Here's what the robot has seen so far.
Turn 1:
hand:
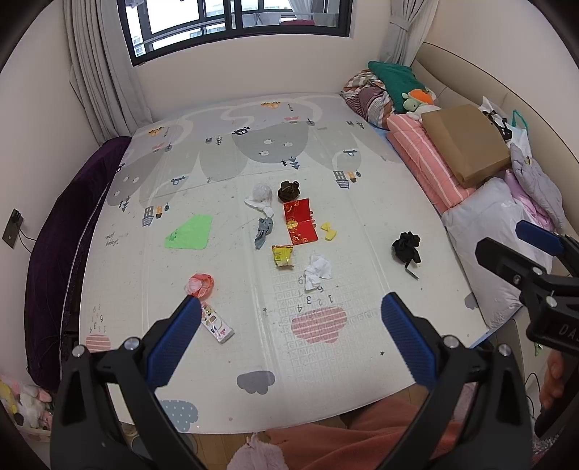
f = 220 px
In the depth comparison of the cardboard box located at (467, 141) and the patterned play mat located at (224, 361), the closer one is the patterned play mat.
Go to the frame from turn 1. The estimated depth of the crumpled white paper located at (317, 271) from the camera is 68.5 cm.
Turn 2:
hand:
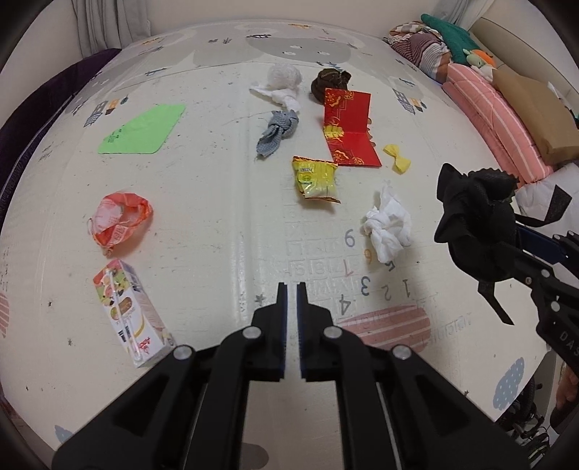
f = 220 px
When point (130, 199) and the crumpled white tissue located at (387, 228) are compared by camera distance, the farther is the crumpled white tissue located at (387, 228).
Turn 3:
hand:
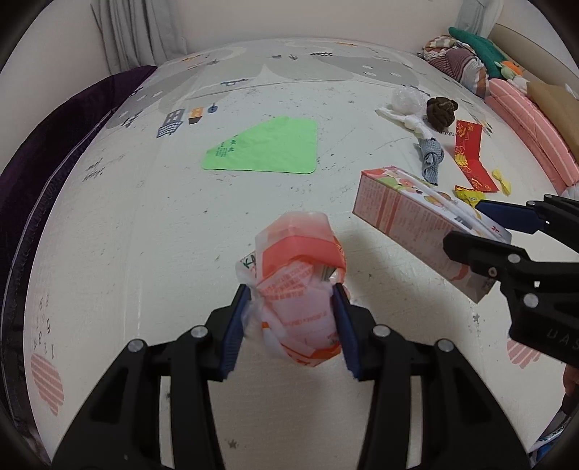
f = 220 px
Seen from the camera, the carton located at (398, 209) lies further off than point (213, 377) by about 7.3 cm.
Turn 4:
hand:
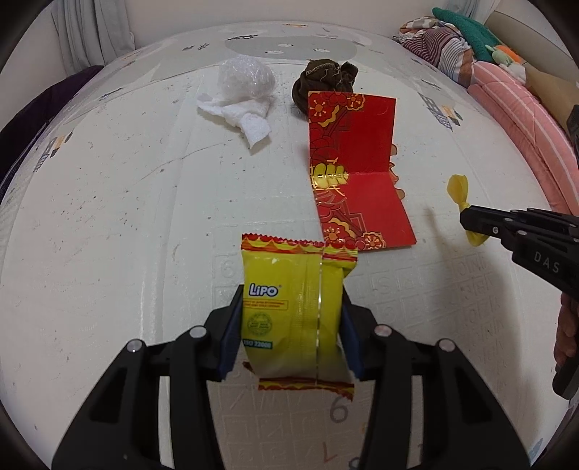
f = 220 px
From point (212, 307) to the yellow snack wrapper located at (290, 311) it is 8.2 cm.
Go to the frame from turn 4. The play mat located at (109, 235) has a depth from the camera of 16.7 cm.
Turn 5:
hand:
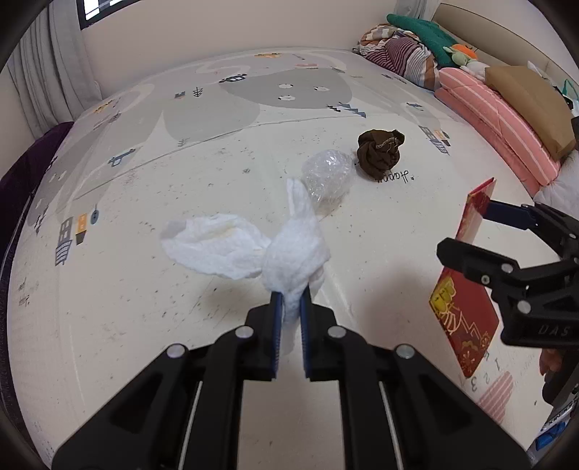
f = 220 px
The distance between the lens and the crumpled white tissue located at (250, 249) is 11.8 cm.
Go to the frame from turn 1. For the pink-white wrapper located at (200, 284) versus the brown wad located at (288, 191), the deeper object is the brown wad.
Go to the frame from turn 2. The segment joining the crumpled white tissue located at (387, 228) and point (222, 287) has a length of 23.0 cm.
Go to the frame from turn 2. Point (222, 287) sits 24.0 cm from the camera.
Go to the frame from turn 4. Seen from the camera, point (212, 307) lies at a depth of 15.1 cm.
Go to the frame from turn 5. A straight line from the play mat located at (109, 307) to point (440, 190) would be 56.7 cm long.
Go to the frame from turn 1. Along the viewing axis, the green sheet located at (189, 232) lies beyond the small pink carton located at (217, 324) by 19.4 cm.
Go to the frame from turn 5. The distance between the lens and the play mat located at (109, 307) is 21.1 cm.
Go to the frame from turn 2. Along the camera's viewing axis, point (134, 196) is 23.5 cm out.
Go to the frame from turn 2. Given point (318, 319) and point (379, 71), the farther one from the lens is point (379, 71).
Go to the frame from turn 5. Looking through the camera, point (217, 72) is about 63.3 cm away.
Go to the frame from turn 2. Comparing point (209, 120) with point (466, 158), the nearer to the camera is point (209, 120).
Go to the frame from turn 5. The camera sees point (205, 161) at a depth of 33.0 cm.
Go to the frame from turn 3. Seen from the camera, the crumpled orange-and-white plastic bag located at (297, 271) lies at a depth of 9.7 cm.
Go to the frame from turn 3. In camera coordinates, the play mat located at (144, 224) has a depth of 25.7 cm.
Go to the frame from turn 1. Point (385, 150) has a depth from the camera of 102.7 cm.
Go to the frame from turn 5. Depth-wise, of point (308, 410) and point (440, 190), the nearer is point (308, 410).
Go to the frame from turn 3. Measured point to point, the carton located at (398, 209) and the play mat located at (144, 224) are 29.7 cm apart.
